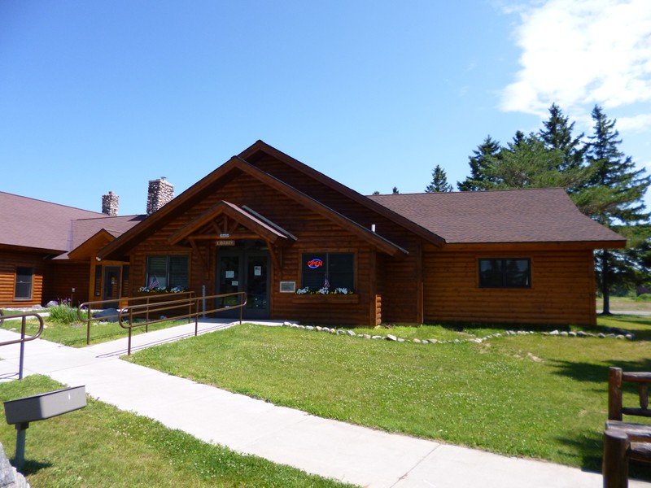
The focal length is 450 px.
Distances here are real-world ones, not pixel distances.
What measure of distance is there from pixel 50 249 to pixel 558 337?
76.0 ft

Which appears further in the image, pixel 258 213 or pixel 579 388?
pixel 258 213

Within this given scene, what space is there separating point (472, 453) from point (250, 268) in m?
11.6

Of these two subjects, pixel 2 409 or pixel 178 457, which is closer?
pixel 178 457

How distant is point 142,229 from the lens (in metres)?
16.6

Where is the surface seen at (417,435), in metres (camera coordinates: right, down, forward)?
(1.10, 2.30, 5.45)

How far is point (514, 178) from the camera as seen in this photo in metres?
36.2

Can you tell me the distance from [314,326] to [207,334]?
345cm

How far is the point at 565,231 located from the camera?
14992 millimetres

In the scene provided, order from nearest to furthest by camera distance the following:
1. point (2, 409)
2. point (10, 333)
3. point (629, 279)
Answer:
point (2, 409), point (10, 333), point (629, 279)

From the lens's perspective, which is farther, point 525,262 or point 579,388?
point 525,262

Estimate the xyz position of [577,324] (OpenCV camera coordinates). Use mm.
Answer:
(8376, 2666, 15070)

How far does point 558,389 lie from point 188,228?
453 inches

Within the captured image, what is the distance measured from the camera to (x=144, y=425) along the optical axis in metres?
5.43

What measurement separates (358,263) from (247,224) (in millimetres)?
3704

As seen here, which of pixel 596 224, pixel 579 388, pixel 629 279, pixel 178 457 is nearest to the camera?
pixel 178 457

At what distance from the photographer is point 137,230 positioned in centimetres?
1653

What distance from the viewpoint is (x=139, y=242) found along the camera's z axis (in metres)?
17.3

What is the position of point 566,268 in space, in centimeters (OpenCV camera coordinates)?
(809, 83, 1520)

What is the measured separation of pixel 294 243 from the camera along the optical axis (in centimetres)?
1519

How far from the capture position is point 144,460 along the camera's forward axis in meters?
4.52

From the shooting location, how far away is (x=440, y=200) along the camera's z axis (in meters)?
20.2

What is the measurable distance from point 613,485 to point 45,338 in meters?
12.7
